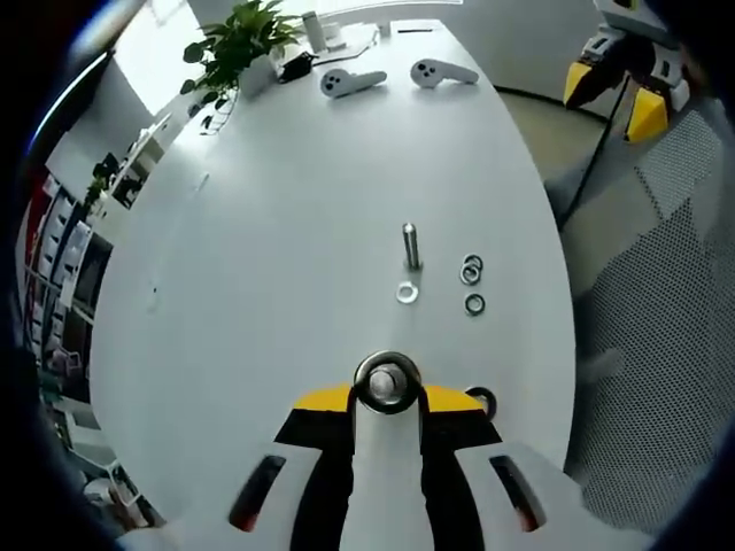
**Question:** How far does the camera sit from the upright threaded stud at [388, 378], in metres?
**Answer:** 0.130 m

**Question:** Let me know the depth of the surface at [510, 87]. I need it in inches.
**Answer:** 64.1 in

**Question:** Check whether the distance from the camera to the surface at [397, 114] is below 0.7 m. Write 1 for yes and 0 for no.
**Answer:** 1

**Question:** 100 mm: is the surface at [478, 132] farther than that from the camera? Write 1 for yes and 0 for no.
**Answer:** 1

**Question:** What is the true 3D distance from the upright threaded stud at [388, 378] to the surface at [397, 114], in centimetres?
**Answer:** 37.7 cm

